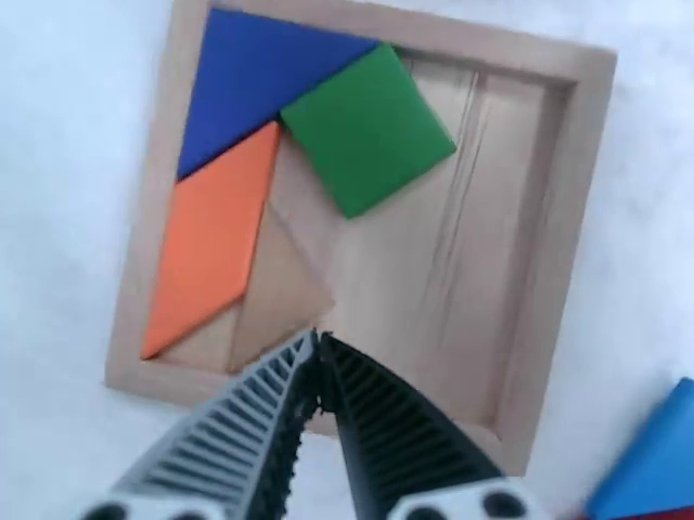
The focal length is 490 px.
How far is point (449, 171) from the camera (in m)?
0.151
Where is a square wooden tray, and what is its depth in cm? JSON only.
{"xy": [591, 163], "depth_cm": 14.7}
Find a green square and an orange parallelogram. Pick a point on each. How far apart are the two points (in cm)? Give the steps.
Green square: pixel (367, 128), depth ≈ 15.0 cm
Orange parallelogram: pixel (211, 234), depth ≈ 15.4 cm
Gap in the image plane ≈ 5.8 cm
Depth gap = 15.4 - 15.0 = 0.4 cm
Total distance = √(gap in the image plane² + depth gap²) = √(5.8² + 0.4²) = 5.8 cm
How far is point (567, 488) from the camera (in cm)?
14.1
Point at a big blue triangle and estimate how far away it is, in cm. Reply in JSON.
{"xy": [261, 81], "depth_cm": 15.3}
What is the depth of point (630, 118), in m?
0.148
